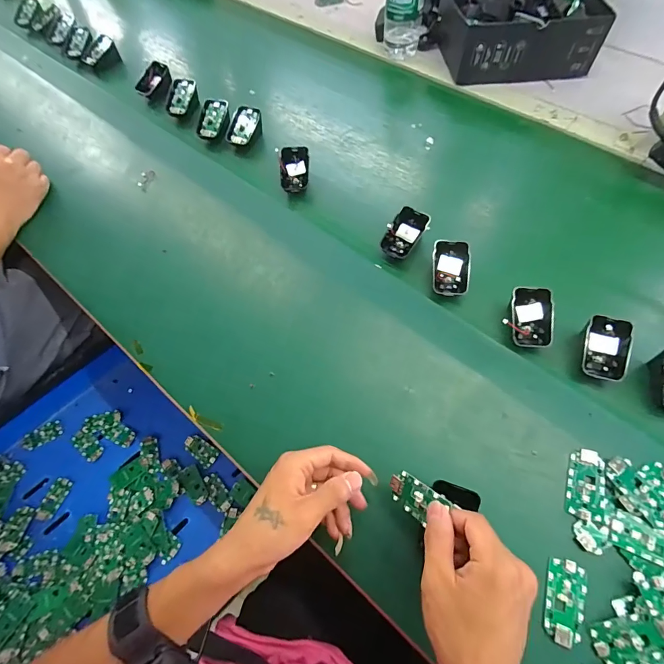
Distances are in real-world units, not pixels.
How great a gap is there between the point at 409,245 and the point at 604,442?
0.310 meters

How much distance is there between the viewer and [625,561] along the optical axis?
0.340 metres

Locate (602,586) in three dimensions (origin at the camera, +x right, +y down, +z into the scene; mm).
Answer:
(242, 228, 335)

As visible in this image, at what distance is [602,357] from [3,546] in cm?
88.6

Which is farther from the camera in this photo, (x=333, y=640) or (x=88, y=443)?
(x=88, y=443)

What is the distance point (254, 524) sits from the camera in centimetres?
30.2

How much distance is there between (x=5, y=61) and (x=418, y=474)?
113.4 cm

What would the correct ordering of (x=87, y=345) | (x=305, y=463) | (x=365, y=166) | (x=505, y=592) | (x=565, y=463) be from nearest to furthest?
(x=505, y=592) < (x=305, y=463) < (x=565, y=463) < (x=365, y=166) < (x=87, y=345)

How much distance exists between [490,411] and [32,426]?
745mm

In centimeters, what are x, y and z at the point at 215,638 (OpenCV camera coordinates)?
(-14.0, 36.8, 45.0)

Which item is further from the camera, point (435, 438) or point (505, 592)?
point (435, 438)

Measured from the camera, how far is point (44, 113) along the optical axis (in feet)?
2.317

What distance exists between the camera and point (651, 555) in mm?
335

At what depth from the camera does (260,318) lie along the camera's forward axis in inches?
19.29

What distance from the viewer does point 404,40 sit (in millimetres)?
711

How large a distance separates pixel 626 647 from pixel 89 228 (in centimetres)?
77.4

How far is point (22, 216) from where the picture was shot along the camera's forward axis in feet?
1.874

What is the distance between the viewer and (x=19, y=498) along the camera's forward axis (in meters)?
0.625

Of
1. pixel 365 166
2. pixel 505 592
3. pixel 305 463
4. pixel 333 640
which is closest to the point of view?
pixel 505 592

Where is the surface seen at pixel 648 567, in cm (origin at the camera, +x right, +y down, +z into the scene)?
(28.1, 20.9, 33.2)

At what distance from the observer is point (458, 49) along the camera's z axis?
25.12 inches

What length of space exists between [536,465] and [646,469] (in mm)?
103

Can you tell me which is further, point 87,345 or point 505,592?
point 87,345
